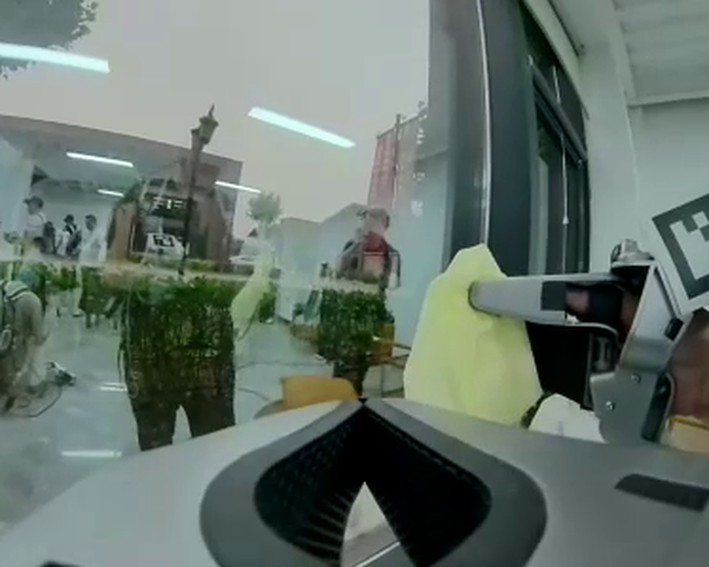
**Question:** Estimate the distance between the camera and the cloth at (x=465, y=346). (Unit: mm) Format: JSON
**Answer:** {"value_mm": 211}

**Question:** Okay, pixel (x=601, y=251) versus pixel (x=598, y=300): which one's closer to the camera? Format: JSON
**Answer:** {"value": "pixel (x=598, y=300)"}

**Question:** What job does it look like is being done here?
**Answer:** Someone seems to be wiping a window, using a gripper.

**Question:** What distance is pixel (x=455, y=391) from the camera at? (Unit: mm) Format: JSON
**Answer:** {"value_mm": 208}

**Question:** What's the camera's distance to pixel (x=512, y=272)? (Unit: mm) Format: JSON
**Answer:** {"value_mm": 654}

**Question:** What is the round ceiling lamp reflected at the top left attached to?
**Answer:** It isn't round; the reflected lights are long strips.

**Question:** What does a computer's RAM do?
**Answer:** It holds the data and programs the computer is using at the moment, so they can be reached quickly.

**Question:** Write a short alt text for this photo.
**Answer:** A pale yellow cloth is held up against a large window that reflects people and ceiling lights.

